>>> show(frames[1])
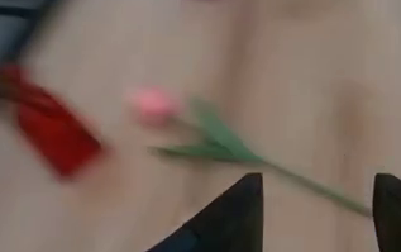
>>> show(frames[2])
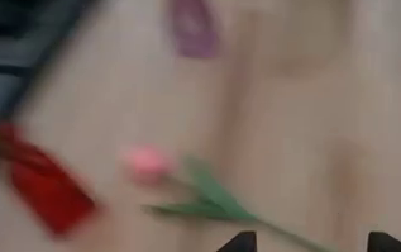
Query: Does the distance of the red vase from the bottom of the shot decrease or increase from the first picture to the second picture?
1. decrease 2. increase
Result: 1
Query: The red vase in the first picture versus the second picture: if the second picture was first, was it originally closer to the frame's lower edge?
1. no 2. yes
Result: 2
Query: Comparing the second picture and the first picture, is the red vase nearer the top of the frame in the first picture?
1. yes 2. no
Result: 1
